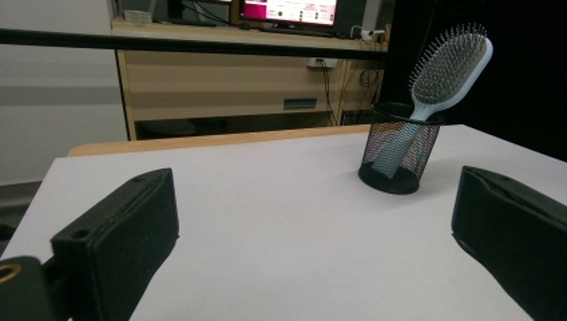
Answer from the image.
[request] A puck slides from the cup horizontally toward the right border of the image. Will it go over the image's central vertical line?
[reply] no
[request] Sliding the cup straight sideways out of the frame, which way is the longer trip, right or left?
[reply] left
